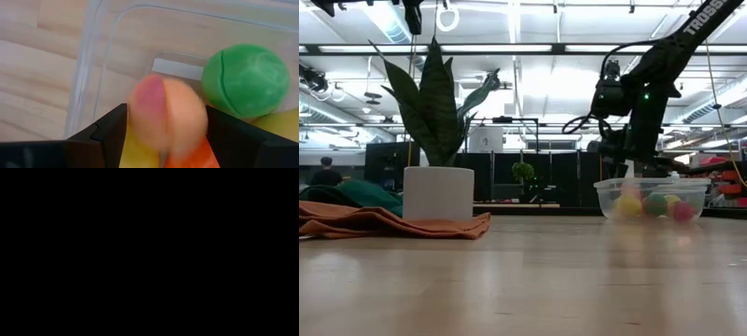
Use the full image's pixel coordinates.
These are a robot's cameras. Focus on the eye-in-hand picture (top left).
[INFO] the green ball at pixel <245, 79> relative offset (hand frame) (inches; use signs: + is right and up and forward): (1.9, 1.1, -0.4)
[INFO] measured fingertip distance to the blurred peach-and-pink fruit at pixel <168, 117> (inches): 0.7
